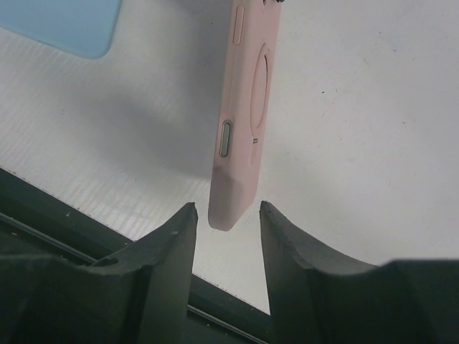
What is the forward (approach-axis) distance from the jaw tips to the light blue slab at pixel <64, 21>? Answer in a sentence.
The axial distance from the jaws to the light blue slab at pixel <64, 21> is 11.8cm.
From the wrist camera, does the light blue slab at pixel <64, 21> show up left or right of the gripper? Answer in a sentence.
The side of the gripper that the light blue slab at pixel <64, 21> is on is the left.
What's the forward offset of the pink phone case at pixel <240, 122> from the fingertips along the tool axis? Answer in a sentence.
Counting only the direction the gripper points, the pink phone case at pixel <240, 122> is ahead of the jaw tips by 3.1cm.
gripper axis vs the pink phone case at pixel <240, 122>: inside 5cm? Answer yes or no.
Yes.
